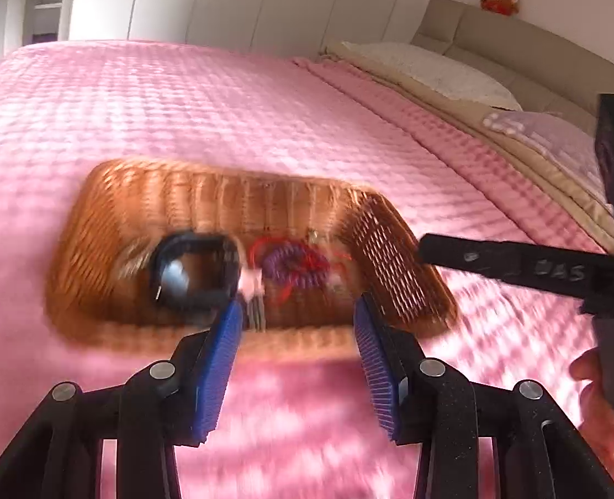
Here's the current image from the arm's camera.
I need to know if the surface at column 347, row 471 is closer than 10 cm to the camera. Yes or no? no
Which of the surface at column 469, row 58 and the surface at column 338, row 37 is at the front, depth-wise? the surface at column 469, row 58
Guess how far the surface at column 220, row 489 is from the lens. 15.6 cm
